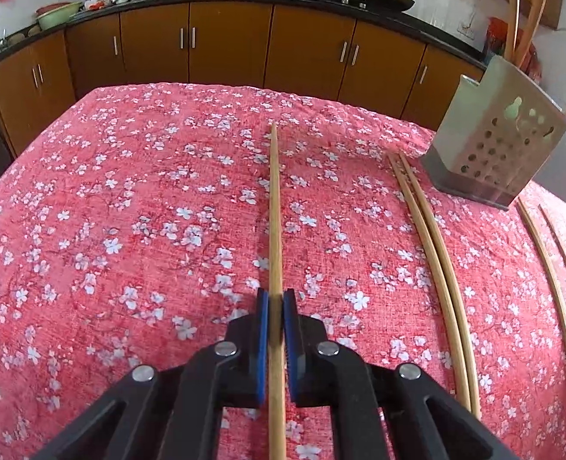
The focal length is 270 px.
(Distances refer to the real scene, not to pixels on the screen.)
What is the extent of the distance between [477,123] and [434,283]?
140mm

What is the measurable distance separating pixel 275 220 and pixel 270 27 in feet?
3.96

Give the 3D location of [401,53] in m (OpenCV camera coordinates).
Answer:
(0.593, -0.867, 1.003)

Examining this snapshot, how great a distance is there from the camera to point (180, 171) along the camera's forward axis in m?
0.18

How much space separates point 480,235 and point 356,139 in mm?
155

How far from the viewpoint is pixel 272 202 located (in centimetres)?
17.1

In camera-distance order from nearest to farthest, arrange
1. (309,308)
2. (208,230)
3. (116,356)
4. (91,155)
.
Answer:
1. (116,356)
2. (309,308)
3. (208,230)
4. (91,155)

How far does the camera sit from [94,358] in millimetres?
93

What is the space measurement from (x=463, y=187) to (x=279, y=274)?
213mm

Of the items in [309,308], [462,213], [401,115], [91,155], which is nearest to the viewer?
[309,308]

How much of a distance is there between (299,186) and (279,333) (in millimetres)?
109

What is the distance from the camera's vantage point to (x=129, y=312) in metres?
0.11

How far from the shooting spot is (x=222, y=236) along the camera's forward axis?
152 mm

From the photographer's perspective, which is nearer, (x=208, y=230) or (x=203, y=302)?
(x=203, y=302)

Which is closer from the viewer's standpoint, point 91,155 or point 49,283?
point 49,283

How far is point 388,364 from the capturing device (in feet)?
0.38

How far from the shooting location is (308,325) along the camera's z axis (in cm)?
9.4

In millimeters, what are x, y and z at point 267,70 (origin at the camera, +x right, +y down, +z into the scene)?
(-72, -772, 1122)

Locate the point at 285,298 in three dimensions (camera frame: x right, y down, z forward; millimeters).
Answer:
(1, 29, 112)

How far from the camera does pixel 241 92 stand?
0.29 m

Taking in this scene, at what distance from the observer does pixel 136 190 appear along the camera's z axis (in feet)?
0.54

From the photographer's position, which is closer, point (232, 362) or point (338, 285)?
point (232, 362)

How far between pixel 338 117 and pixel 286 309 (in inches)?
9.62
